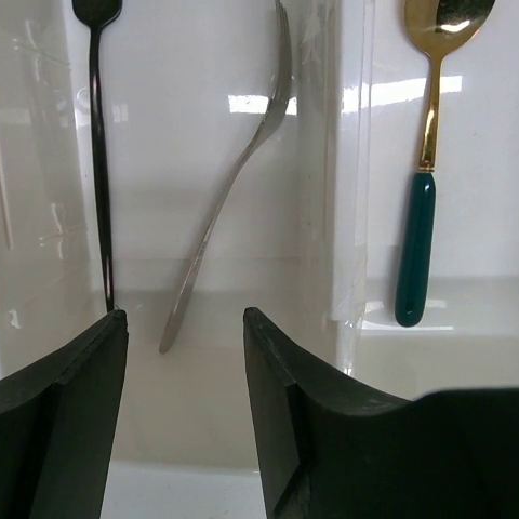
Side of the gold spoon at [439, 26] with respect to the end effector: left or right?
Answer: Right.
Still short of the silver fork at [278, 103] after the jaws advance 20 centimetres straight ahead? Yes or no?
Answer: No.
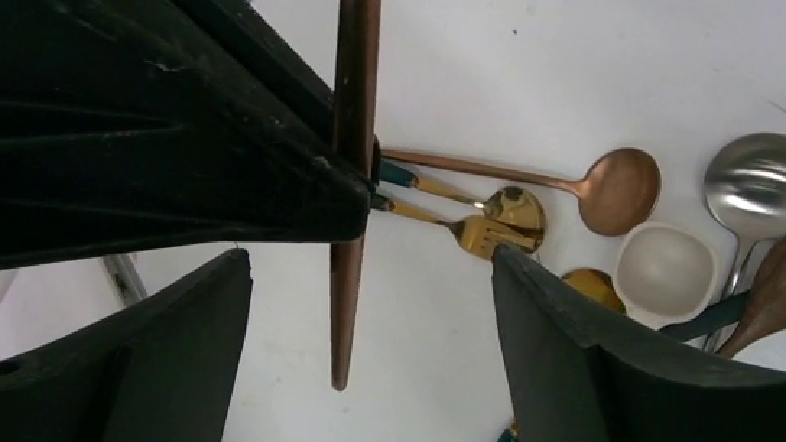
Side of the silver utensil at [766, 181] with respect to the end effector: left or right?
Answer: Right.
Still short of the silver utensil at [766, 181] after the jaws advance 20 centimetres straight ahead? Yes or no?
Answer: No.
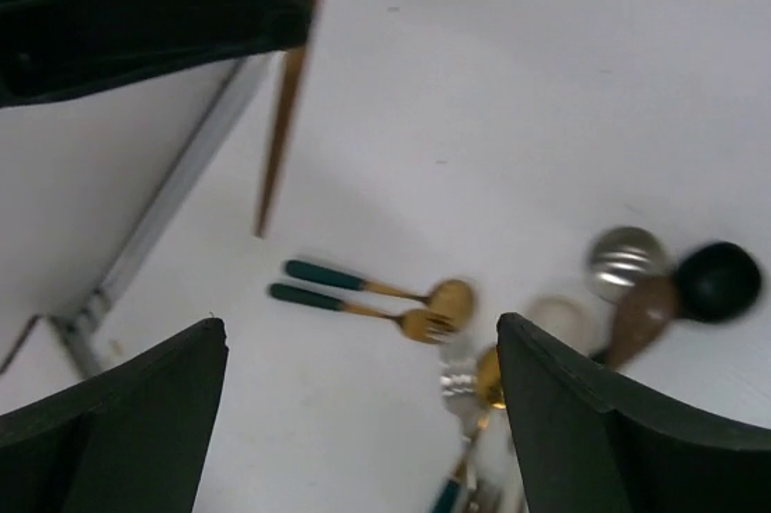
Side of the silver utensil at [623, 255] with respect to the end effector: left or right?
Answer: Right.
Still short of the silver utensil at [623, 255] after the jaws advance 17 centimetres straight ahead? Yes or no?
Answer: No.
